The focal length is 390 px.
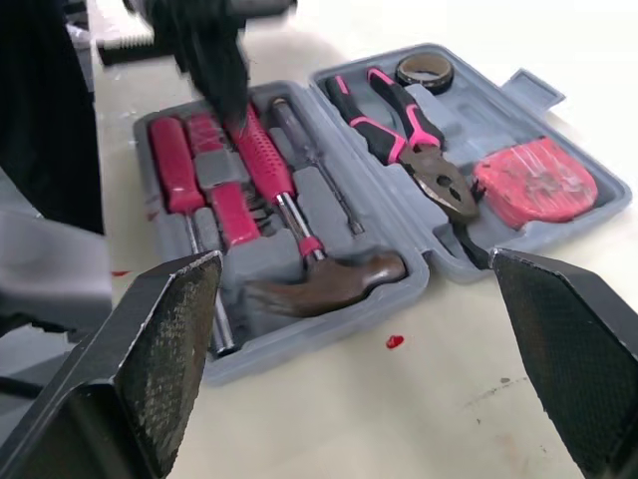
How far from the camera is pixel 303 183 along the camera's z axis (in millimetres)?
226

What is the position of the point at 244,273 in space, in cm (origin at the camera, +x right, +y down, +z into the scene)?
(-3.7, 1.7, 19.2)

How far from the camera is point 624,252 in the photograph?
0.202m

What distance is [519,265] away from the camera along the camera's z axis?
3.52 inches

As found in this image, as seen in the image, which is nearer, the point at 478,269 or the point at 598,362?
the point at 598,362

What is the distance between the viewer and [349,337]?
179 mm

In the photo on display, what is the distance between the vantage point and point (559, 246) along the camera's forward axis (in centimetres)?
20.3

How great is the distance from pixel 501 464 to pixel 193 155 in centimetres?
22.7

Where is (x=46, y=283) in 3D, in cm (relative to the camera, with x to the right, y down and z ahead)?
(-22.6, 3.6, 31.8)

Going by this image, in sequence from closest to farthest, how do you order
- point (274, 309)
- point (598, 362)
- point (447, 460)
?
point (598, 362)
point (447, 460)
point (274, 309)

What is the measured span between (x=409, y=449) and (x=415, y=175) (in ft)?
0.470

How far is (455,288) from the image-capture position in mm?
193

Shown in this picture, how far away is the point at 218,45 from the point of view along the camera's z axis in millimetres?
219

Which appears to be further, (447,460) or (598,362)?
(447,460)

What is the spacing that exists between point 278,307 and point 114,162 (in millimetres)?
174

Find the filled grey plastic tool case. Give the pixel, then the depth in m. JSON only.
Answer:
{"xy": [289, 335], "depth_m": 0.165}

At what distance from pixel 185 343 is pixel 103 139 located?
0.871 ft

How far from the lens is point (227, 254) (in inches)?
7.81
